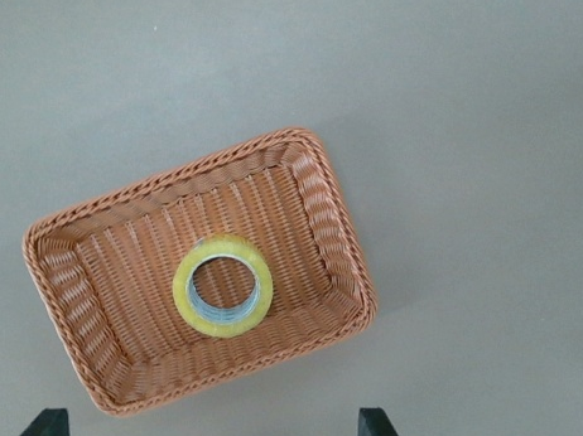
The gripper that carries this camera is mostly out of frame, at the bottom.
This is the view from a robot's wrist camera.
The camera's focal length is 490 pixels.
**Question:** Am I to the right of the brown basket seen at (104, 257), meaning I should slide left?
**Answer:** Yes.

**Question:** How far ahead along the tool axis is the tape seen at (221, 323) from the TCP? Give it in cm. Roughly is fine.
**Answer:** Around 39 cm.

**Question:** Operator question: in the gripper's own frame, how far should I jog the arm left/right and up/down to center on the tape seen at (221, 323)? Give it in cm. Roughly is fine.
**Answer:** 2 cm left, then 7 cm down.

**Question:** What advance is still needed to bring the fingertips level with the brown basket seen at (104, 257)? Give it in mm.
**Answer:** Around 419 mm.

